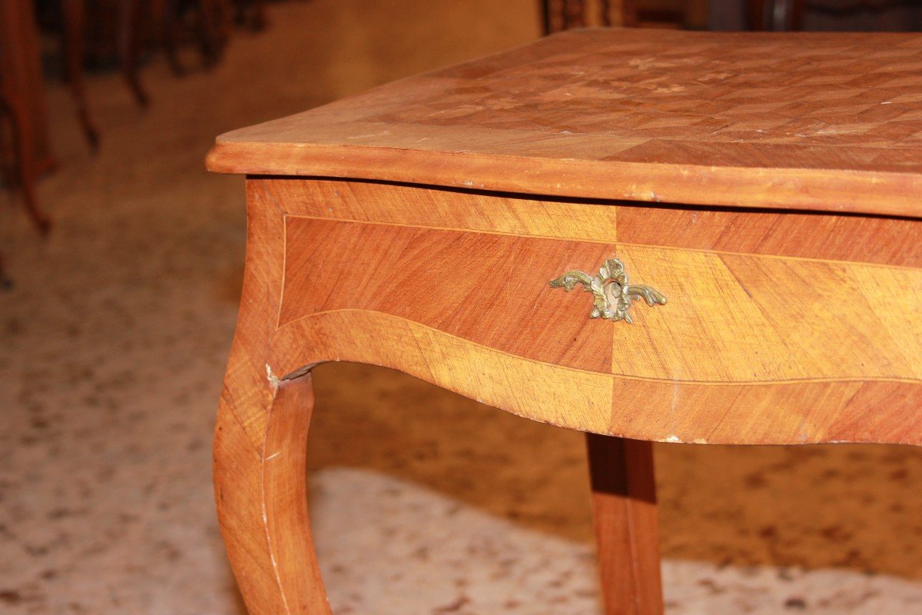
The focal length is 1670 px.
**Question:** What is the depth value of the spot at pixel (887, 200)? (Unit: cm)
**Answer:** 98.9 cm from the camera.

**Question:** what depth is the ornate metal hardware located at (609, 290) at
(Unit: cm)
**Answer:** Roughly 112.1 cm.

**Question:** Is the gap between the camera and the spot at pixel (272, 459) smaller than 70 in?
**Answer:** yes

